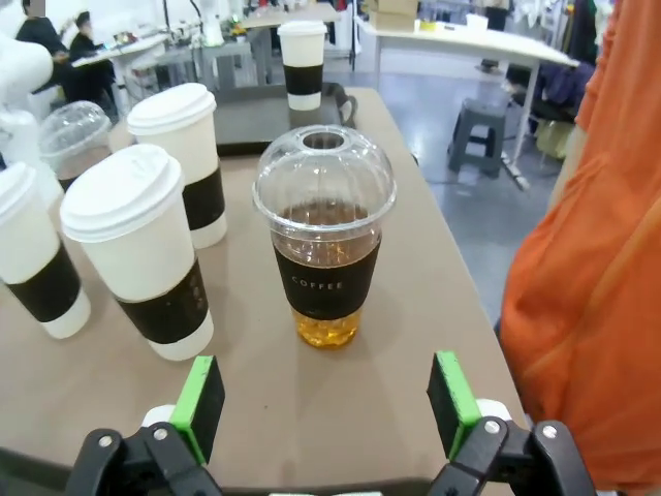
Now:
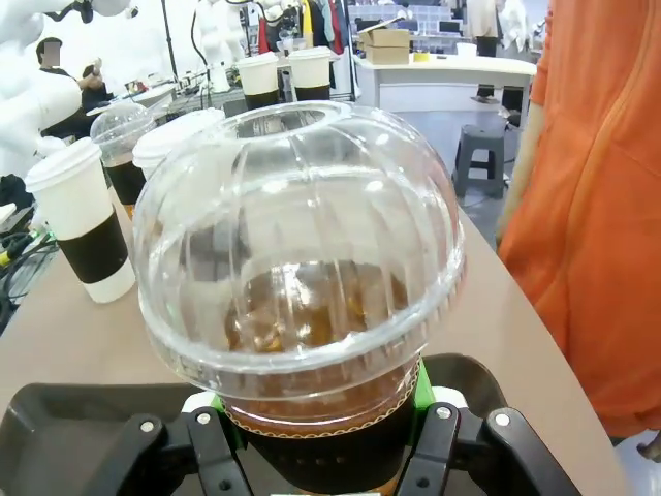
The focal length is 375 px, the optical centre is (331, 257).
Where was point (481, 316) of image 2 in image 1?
hidden
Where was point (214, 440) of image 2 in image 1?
on the gripper
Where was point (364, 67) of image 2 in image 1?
[366, 31]
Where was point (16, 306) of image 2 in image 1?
out of view
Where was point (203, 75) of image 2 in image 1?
[197, 27]
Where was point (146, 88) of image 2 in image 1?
[136, 39]
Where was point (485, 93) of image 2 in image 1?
[490, 63]
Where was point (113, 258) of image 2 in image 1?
[65, 295]
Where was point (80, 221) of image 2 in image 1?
[24, 264]
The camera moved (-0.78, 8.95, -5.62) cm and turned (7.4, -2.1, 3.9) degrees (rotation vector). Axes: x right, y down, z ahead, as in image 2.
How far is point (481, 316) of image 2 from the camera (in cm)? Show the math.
Same point in image 1: hidden, so can't triangulate
Estimated depth ≈ 30.5 cm
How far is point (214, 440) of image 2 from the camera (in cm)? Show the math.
Same point in image 1: it moves with the camera, so can't triangulate
Estimated depth ≈ 8.8 cm
